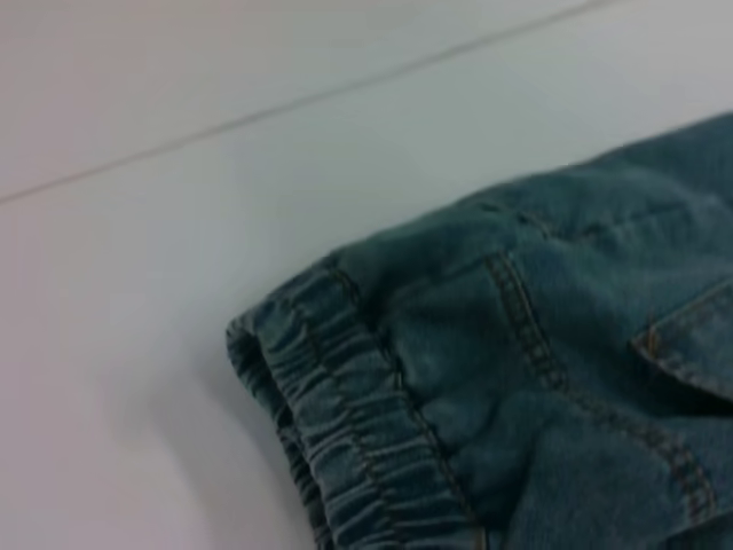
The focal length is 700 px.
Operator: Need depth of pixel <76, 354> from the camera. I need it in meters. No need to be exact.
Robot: 0.28
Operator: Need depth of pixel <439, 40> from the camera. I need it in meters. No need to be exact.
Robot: 0.45
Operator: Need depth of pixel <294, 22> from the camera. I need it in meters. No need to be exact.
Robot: 0.44
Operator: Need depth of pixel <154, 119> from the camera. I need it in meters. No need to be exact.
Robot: 0.37
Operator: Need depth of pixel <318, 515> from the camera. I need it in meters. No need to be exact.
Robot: 0.24
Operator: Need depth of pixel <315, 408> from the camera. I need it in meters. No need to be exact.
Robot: 0.25
